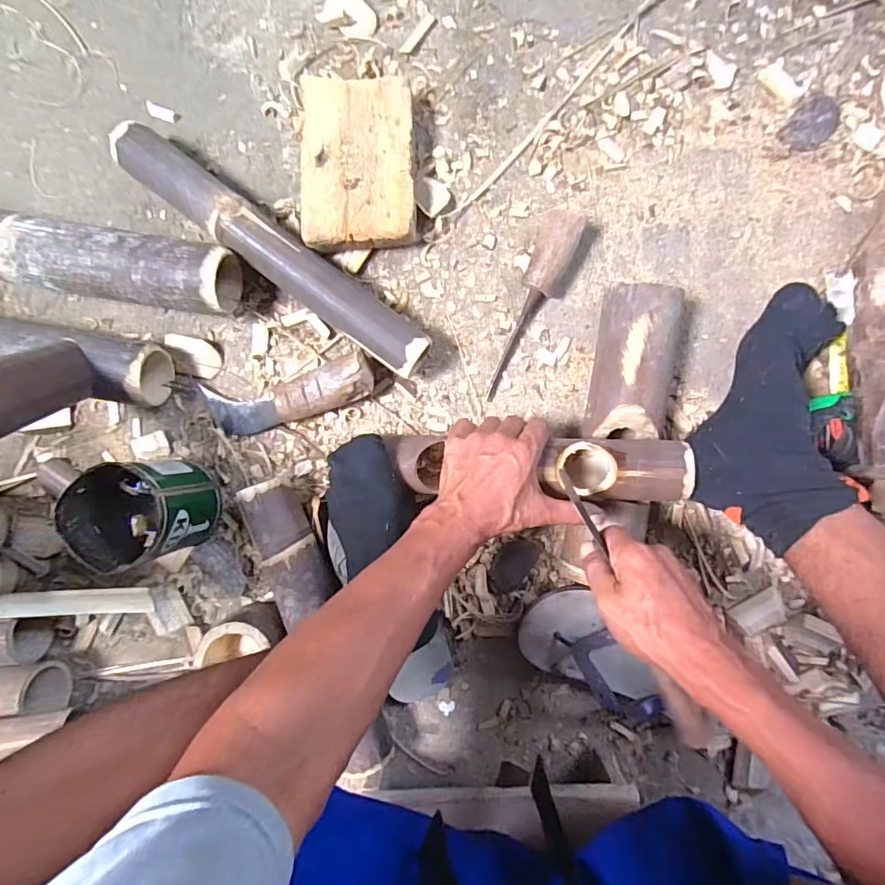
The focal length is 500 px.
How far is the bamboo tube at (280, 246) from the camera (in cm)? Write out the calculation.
Edge pixels: (111, 130), (420, 360)
Real size ≈ 41.0 cm
Apparent size = sqrt((420 - 111)^2 + (360 - 130)^2) = 385 px
Distance from the camera = focal length * real size / apparent size = 500 * 41.0 / 385 = 53.2 cm
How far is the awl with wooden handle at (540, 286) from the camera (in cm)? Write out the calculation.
Edge pixels: (562, 210), (489, 402)
Real size ≈ 21.9 cm
Apparent size = sqrt((562 - 489)^2 + (402 - 210)^2) = 205 px
Distance from the camera = focal length * real size / apparent size = 500 * 21.9 / 205 = 53.4 cm
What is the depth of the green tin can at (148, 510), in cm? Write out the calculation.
Edge pixels: (60, 535), (217, 481)
Real size ≈ 17.4 cm
Apparent size = sqrt((217 - 60)^2 + (535 - 481)^2) = 166 px
Distance from the camera = focal length * real size / apparent size = 500 * 17.4 / 166 = 52.4 cm
